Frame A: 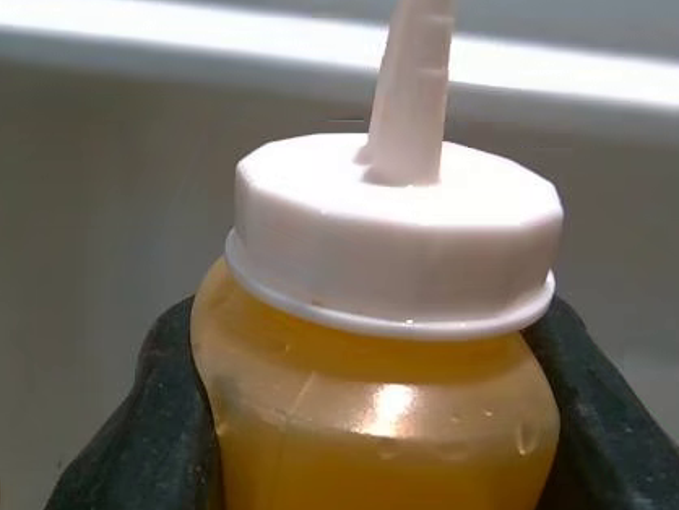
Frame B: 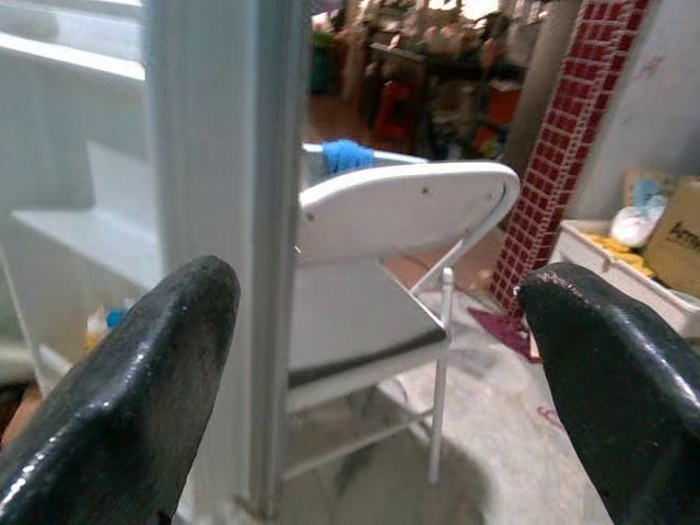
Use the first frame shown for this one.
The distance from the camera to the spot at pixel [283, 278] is 6.1 centimetres.
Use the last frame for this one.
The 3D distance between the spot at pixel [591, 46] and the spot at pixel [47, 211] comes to 136.2 centimetres.
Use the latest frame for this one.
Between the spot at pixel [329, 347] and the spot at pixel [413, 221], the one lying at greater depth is the spot at pixel [329, 347].
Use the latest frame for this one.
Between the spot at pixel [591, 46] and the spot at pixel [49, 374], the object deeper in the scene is the spot at pixel [591, 46].
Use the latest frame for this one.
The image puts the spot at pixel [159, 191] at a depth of 33.6 centimetres.
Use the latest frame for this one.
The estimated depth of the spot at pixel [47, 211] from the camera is 54.8 centimetres.
